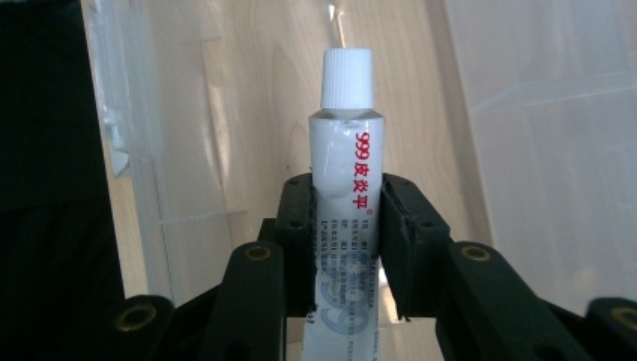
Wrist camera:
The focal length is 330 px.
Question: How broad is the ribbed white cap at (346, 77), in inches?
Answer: The ribbed white cap at (346, 77): about 0.5 inches.

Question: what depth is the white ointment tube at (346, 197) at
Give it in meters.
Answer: The white ointment tube at (346, 197) sits about 0.091 meters away.

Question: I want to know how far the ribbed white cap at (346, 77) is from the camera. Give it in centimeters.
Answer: It's 8.9 centimeters away.

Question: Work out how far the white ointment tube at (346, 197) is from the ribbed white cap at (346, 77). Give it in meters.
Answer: Somewhere around 0.033 meters.

